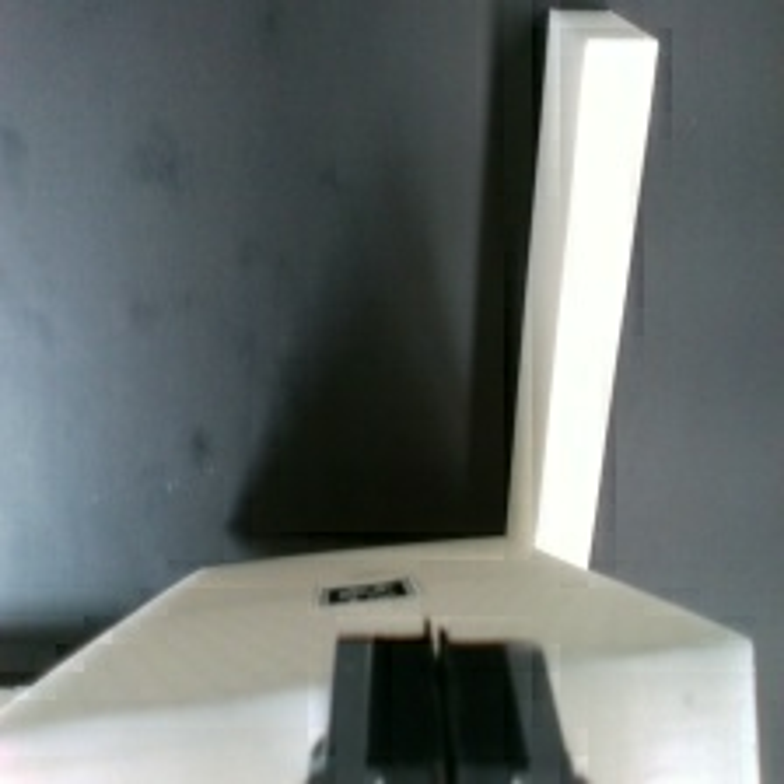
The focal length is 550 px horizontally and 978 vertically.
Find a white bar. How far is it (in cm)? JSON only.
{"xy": [600, 71], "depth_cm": 15.2}
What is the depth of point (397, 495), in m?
0.218
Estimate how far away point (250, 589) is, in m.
0.136
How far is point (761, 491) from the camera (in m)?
0.236
